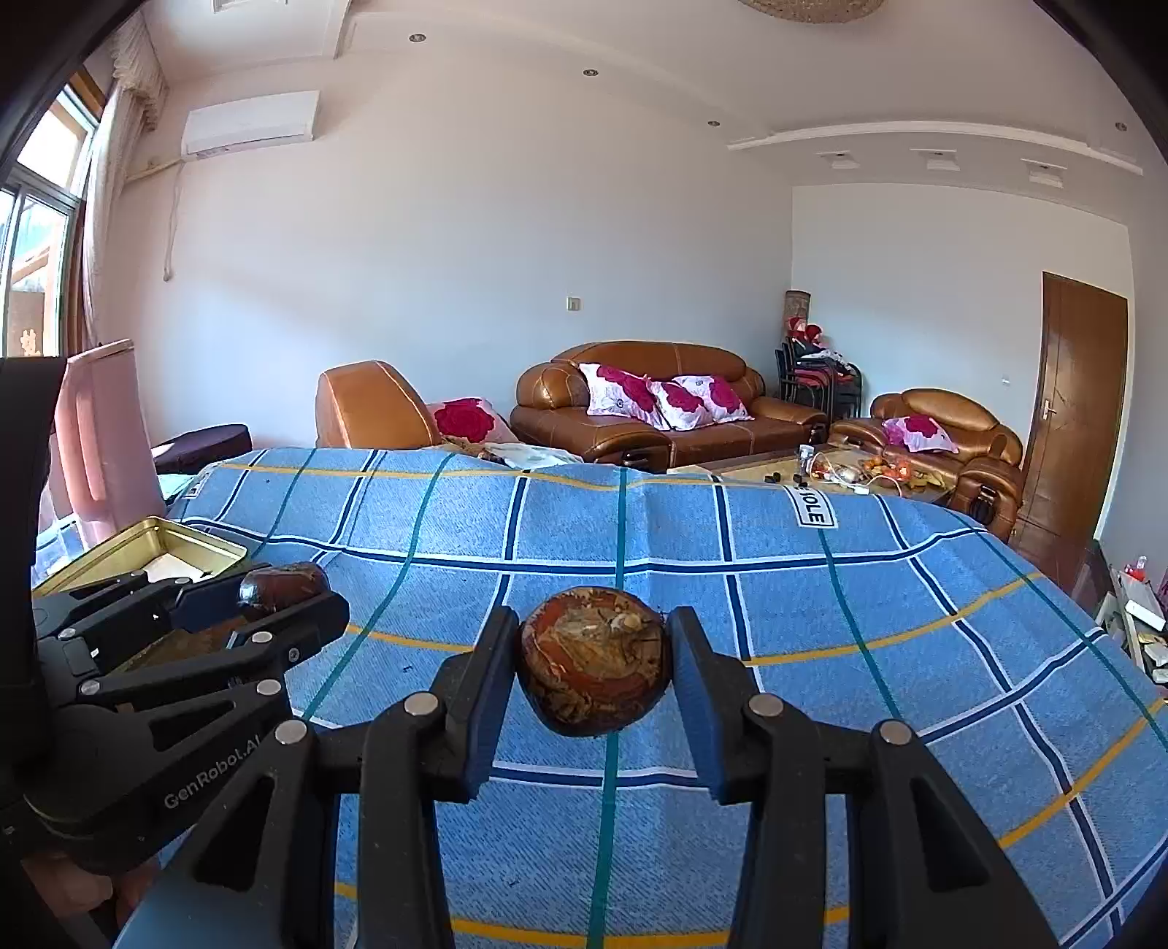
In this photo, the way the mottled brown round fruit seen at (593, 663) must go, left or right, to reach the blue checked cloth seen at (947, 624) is right.
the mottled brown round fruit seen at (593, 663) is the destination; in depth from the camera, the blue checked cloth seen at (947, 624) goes closer
